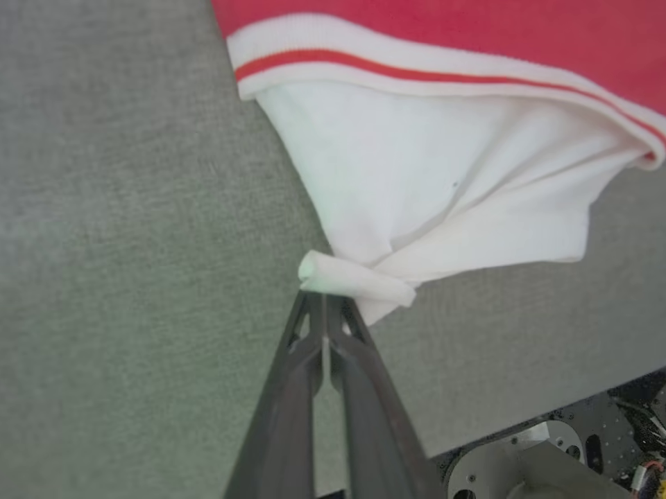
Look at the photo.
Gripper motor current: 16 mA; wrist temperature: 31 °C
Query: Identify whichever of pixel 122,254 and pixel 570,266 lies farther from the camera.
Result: pixel 570,266
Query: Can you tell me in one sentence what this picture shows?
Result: A dark gripper is at a bunched-up end of white fabric on a red and white garment, which lies on a grey cloth-like surface with some machine parts visible in the lower right corner.
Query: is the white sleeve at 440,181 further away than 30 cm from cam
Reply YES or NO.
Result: NO
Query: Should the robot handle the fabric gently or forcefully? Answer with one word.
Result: Gently
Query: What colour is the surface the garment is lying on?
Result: The surface is grey, with a slight greenish tint.
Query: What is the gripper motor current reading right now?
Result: The gripper motor current is 16 mA.
